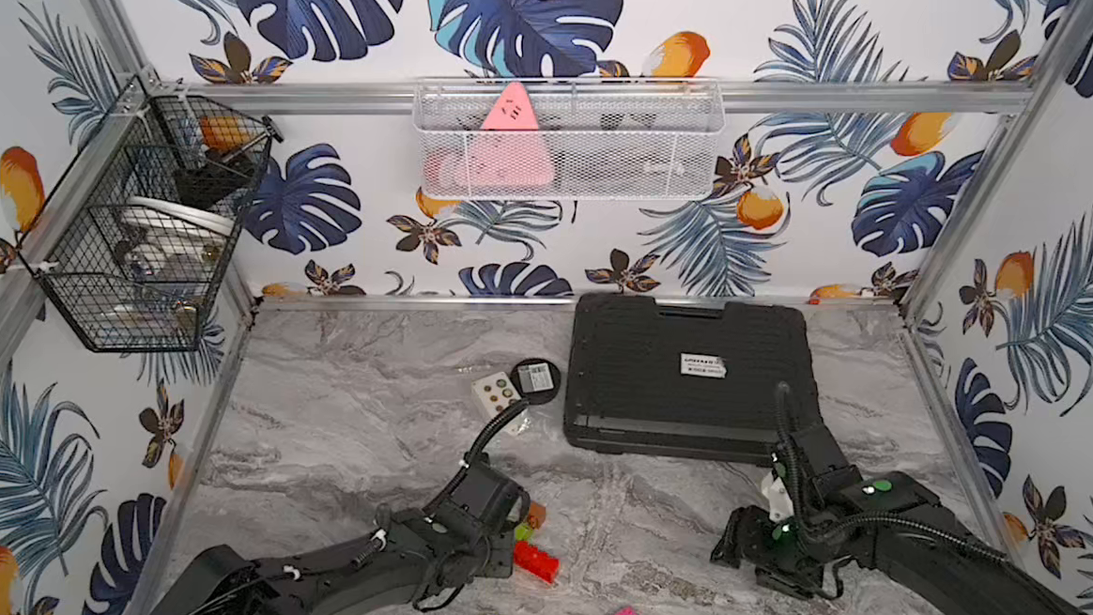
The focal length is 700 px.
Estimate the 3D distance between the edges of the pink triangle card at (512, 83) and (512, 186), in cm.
13.5
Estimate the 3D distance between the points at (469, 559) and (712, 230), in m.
0.73
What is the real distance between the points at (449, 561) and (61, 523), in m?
0.49
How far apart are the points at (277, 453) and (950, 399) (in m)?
1.09
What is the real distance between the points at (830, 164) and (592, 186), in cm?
39.6
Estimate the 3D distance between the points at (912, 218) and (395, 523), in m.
0.97
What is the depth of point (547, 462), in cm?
103.6
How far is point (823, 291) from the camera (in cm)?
128.3
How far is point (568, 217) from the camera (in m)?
1.15
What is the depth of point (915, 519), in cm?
57.7
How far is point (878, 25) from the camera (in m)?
0.90
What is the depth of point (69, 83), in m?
0.83
